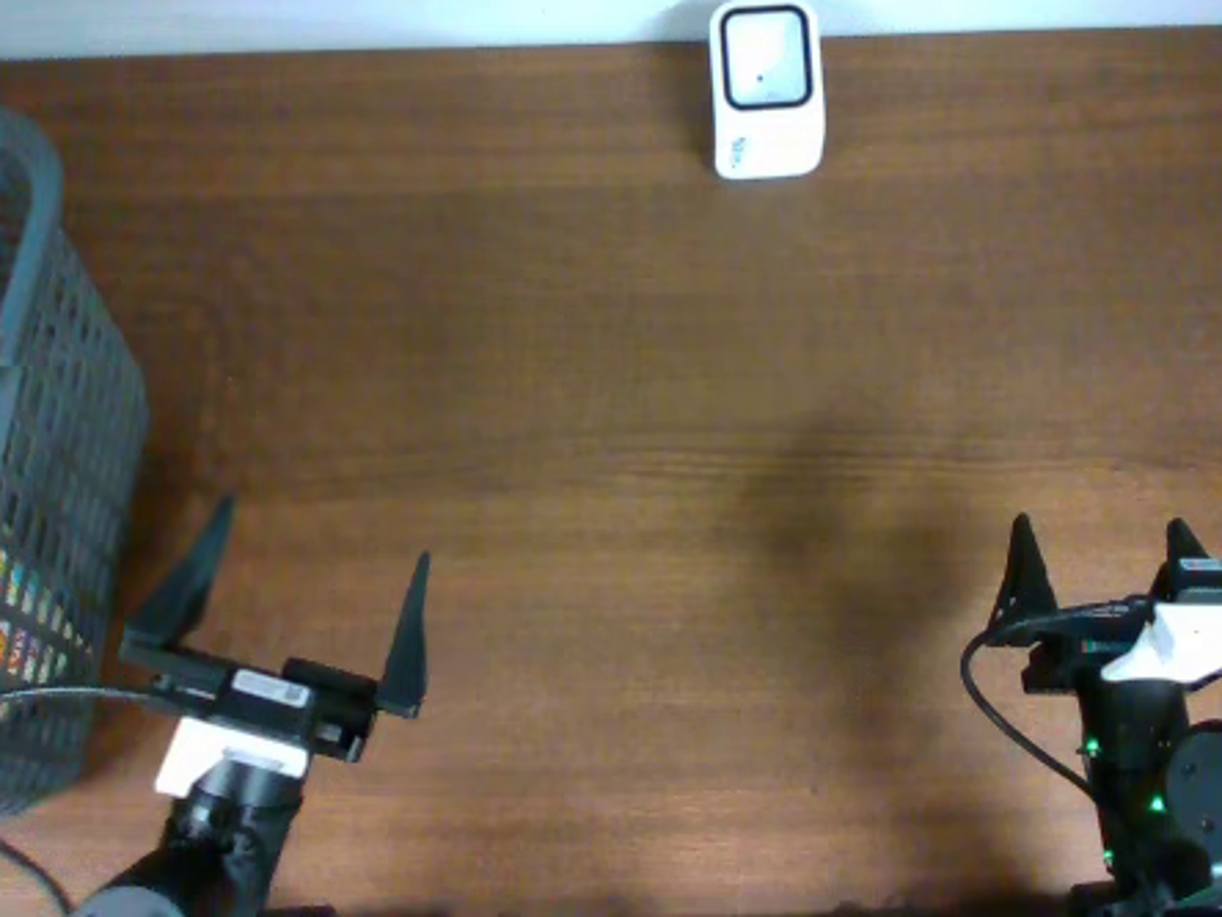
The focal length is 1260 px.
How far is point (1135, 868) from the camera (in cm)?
66.2
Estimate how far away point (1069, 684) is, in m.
0.735
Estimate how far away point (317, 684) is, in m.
0.644
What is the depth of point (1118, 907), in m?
0.649
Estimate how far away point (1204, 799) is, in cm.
59.5
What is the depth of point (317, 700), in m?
0.640
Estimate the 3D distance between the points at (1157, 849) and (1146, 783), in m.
0.039
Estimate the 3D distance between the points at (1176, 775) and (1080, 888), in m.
0.151
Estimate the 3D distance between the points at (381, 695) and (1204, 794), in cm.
39.5
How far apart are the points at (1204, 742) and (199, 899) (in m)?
0.469
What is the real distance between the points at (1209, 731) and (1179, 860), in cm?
6.6
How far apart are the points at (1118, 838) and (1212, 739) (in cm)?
9.4
